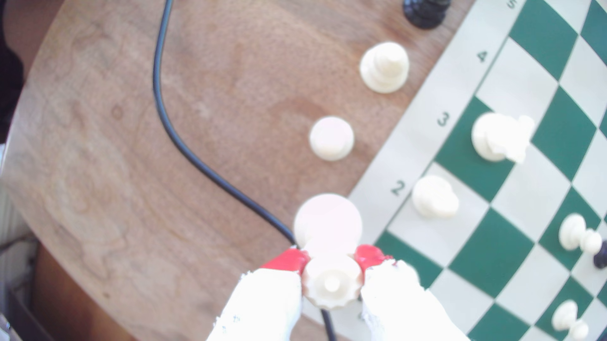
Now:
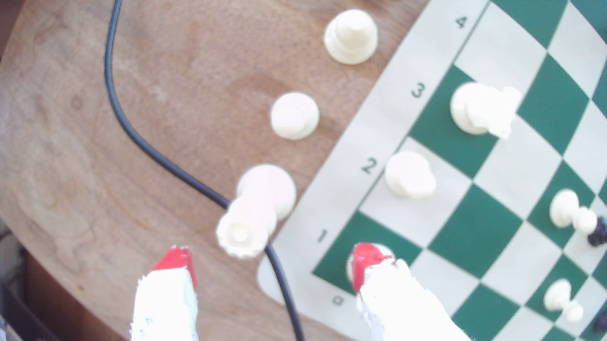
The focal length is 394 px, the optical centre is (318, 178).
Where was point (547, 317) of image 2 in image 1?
[554, 336]
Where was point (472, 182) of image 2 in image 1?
[490, 206]
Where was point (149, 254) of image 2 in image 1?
[183, 264]
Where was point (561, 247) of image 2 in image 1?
[569, 269]
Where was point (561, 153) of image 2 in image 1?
[570, 180]
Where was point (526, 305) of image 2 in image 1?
[536, 325]
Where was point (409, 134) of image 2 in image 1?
[434, 160]
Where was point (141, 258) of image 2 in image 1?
[174, 268]
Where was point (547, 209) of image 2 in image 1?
[557, 232]
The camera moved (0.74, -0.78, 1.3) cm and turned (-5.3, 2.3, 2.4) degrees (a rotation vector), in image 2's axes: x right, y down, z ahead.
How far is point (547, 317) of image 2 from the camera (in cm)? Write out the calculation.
Match in image 1: (554, 336)
Lens distortion: too large to triangulate
Depth by eye ≈ 17.6 cm
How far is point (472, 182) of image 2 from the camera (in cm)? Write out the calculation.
Match in image 1: (490, 206)
Lens distortion: too large to triangulate
Depth by eye ≈ 15.9 cm
